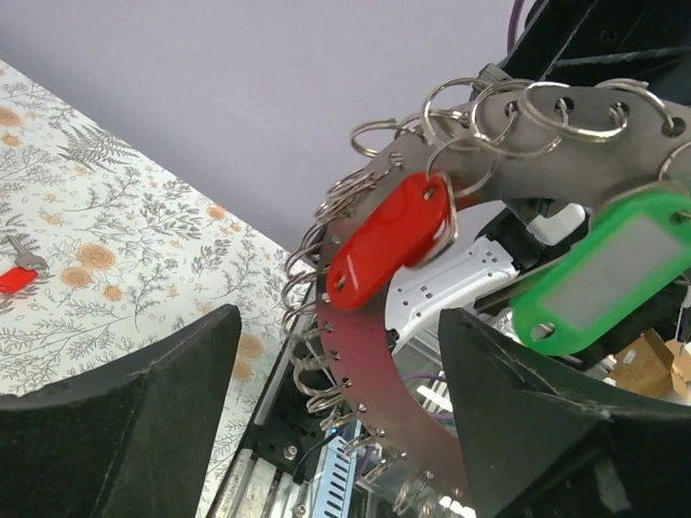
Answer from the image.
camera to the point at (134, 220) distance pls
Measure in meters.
0.557 meters
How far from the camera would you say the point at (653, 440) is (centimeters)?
4.8 centimeters
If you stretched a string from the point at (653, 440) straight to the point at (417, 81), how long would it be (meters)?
0.637 meters
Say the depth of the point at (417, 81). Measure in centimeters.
61.2 centimeters
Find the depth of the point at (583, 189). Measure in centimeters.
12.3 centimeters
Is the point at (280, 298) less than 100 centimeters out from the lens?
yes
